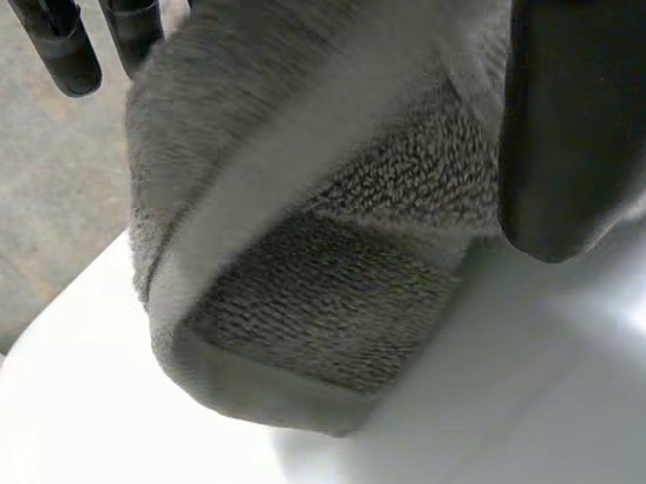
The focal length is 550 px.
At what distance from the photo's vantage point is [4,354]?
0.633 m

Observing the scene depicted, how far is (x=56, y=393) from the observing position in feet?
1.403

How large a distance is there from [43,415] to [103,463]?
0.139 meters

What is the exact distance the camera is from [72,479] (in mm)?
321

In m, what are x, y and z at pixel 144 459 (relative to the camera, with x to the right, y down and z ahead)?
(-0.095, 0.116, 0.286)

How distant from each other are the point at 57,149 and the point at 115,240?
0.401 ft

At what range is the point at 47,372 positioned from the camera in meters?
0.472

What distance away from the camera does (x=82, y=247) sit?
629 mm

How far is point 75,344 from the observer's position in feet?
1.547

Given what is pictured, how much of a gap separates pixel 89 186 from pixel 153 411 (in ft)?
1.241

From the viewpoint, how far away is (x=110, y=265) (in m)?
0.573

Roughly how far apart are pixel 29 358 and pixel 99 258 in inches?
5.45

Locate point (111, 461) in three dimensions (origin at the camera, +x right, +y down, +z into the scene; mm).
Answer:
(-120, 125, 306)

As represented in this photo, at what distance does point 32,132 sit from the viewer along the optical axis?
573 millimetres

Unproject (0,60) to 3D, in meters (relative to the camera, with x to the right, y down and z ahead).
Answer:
(-0.330, -0.186, 0.542)

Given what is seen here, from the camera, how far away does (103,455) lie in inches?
12.47
